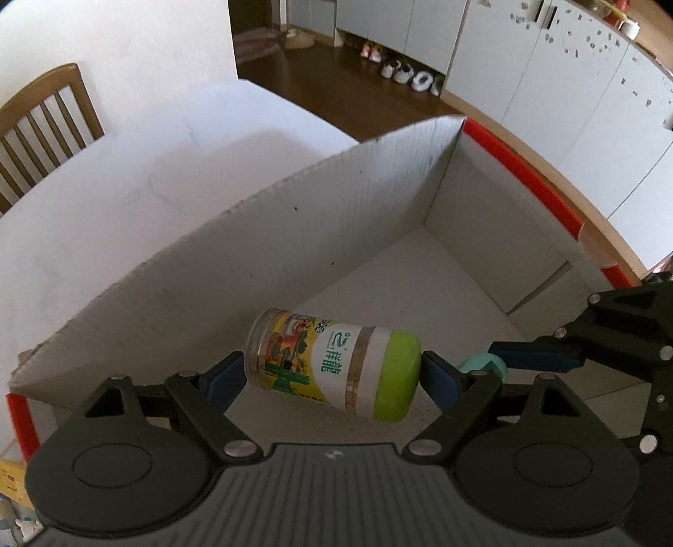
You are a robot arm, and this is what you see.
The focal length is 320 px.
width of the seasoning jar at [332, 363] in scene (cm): 3.9
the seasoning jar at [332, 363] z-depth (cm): 13.1
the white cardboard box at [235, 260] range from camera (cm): 13.3
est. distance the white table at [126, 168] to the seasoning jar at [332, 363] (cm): 30.1
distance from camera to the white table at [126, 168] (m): 0.267
